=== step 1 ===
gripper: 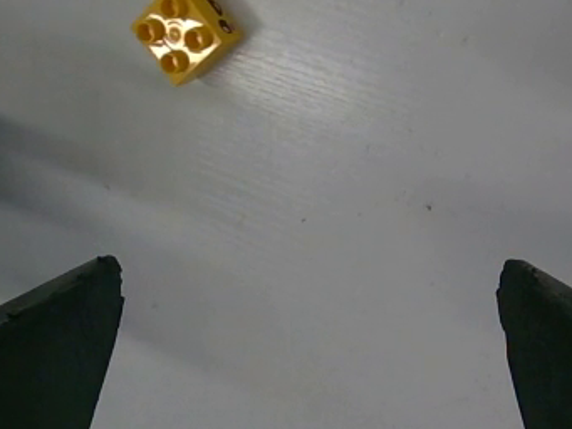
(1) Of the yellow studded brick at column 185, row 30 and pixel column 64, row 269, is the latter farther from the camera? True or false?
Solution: True
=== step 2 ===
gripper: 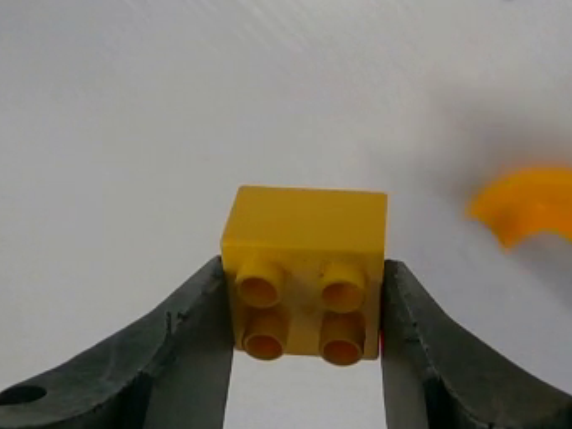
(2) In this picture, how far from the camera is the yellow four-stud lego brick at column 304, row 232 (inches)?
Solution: Around 5 inches
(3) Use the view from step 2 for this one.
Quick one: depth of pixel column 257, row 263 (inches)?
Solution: Around 5 inches
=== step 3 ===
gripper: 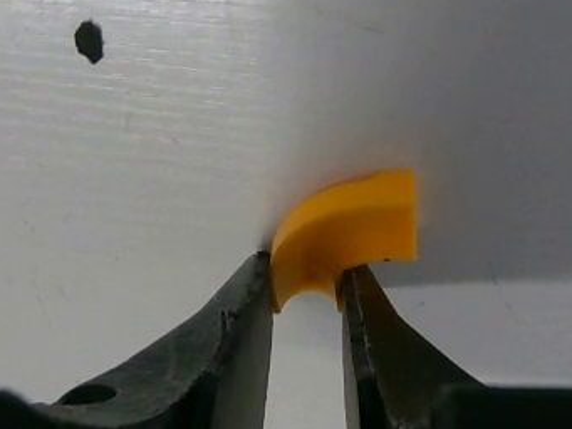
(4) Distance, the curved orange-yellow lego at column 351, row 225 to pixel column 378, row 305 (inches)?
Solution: Around 1 inch
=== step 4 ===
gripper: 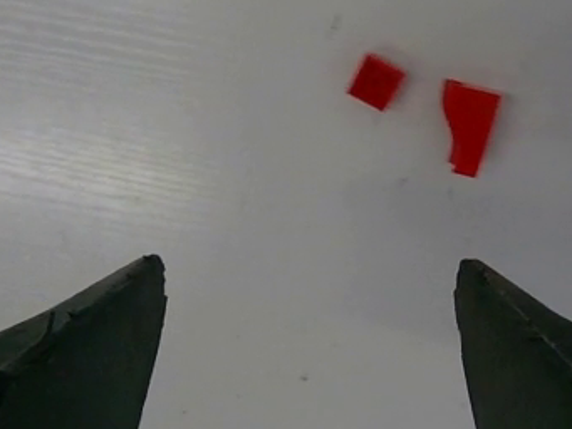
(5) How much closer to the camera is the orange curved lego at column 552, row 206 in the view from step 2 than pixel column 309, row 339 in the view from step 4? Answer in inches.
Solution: 5 inches
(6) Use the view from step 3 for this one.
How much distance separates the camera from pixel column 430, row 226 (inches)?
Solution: Around 5 inches
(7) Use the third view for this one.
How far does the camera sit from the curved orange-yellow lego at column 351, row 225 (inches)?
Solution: Around 5 inches
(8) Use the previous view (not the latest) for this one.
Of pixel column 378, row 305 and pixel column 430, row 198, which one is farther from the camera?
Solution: Pixel column 430, row 198
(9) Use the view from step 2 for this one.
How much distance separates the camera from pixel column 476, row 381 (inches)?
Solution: Around 3 inches
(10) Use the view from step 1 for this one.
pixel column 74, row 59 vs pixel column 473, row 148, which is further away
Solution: Pixel column 74, row 59
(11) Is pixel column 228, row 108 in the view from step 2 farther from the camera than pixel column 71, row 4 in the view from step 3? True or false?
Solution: True
